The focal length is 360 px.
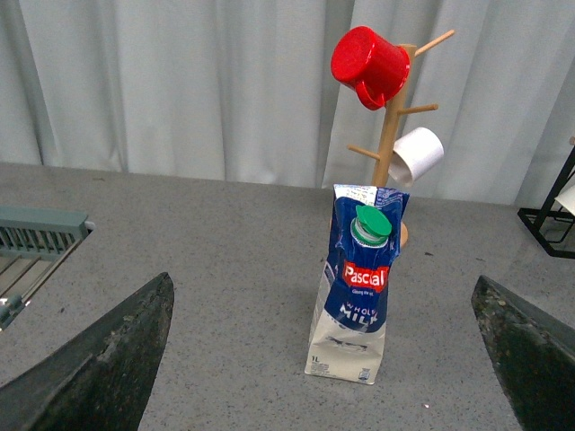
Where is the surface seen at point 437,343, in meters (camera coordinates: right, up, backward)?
(0.178, -0.145, -0.425)

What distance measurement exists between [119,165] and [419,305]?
2.056 feet

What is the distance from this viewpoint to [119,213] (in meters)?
0.61

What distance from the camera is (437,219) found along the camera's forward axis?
65.3cm

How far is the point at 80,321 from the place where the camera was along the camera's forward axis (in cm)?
42.3

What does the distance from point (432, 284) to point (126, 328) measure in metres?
0.50

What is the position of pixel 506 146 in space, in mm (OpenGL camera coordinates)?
(397, 135, -646)

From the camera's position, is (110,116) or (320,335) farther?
(110,116)

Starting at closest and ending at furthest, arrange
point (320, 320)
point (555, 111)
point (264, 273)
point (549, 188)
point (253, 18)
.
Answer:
point (320, 320) < point (264, 273) < point (253, 18) < point (555, 111) < point (549, 188)

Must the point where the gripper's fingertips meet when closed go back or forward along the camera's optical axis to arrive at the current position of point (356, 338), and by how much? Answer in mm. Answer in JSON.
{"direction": "forward", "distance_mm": 215}

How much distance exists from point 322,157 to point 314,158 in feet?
0.06

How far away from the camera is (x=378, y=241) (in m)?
0.28

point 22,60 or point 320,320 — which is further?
point 22,60

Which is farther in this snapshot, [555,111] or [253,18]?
[555,111]

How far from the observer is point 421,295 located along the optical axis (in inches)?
19.25

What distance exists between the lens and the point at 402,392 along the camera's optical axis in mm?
370

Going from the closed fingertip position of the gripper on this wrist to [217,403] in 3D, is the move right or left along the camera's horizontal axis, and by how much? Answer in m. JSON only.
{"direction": "left", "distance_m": 0.078}

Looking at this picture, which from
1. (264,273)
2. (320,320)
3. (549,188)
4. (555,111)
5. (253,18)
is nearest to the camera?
(320,320)

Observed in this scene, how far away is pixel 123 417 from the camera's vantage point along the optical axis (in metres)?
0.08

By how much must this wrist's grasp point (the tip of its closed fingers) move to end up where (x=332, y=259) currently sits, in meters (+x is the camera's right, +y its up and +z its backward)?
(0.030, -0.016, -0.220)

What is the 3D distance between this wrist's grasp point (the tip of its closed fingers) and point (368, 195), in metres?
0.22

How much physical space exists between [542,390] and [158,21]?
676 mm

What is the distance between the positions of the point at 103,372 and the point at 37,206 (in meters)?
0.68

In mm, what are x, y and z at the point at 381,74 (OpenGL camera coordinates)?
(108, 168, -411)

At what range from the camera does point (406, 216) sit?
655 millimetres

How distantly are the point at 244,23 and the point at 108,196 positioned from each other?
0.39m

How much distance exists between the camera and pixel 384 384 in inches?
14.82
